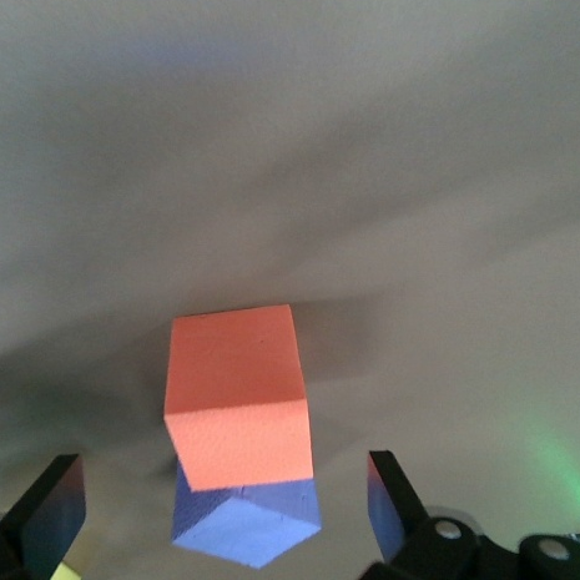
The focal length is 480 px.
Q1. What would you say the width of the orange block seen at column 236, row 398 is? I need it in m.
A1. Roughly 0.058 meters.

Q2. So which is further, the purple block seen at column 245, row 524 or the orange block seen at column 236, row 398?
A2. The purple block.

